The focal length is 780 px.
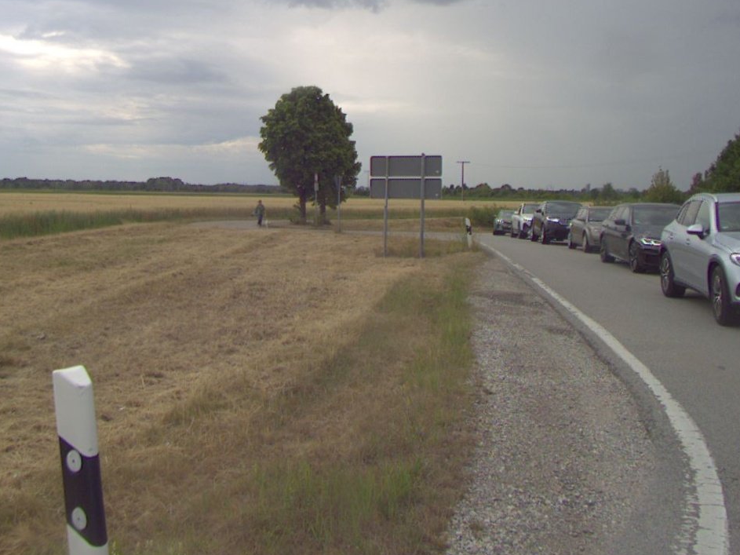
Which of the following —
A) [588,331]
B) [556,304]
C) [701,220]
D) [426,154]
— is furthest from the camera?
[426,154]

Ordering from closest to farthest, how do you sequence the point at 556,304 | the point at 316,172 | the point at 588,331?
1. the point at 588,331
2. the point at 556,304
3. the point at 316,172

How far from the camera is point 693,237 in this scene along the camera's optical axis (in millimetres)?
12254

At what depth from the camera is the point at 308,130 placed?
45.6m

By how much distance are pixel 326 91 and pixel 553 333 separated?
3980 centimetres

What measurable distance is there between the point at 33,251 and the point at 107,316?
11.9 meters

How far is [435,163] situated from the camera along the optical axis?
23320mm

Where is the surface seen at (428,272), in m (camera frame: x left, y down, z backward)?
(-1.20, -0.14, -17.32)

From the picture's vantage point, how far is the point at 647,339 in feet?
30.5

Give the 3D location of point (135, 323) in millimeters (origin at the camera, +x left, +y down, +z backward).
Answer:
(2909, 572, -9467)

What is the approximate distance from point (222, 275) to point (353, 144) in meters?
39.2

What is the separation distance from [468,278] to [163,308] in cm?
612

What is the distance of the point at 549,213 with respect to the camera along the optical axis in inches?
1224

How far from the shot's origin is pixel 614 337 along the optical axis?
9470 mm

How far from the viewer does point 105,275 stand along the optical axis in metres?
14.8

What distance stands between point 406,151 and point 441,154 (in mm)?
999

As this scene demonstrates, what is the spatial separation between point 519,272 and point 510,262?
255 centimetres

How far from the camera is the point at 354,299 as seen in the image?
12464 millimetres

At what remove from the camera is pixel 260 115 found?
46.1m

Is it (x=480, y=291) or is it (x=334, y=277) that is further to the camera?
(x=334, y=277)

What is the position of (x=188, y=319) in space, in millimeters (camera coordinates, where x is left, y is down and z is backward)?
(2352, 532, -9986)

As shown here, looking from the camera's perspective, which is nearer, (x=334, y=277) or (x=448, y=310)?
(x=448, y=310)

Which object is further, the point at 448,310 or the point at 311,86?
the point at 311,86
